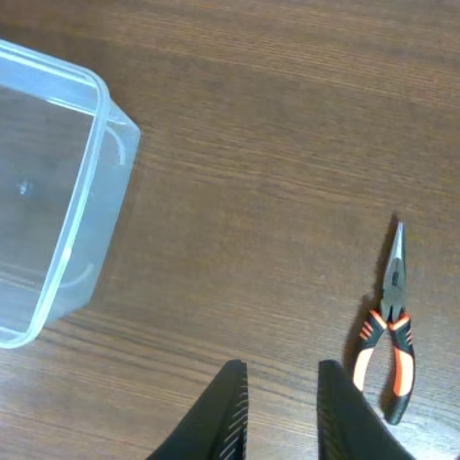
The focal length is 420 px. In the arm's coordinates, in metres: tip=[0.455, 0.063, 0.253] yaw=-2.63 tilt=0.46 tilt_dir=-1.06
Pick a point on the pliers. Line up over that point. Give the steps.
Pliers: at (389, 318)
Spot straight below the gripper: (277, 278)
Error right in the image ≈ 0.093 m
Error up in the image ≈ -0.031 m
Image right, in the arm's axes = (cos(yaw), sin(yaw)) = (cos(-2.63), sin(-2.63)) = (-0.872, -0.490)
Image up, in the arm's axes = (-sin(yaw), cos(yaw)) = (0.490, -0.872)
Move = error right * image right + error up * image up = 0.093 * (-0.872, -0.490) + (-0.031) * (0.490, -0.872) = (-0.096, -0.019) m
Target = tip + move = (0.455, 0.063) + (-0.096, -0.019) = (0.359, 0.044) m
Distance to move = sqrt((-0.096)^2 + (-0.019)^2) = 0.098 m
Lined up to begin with (within 0.02 m)? 0.098 >= 0.02, so no
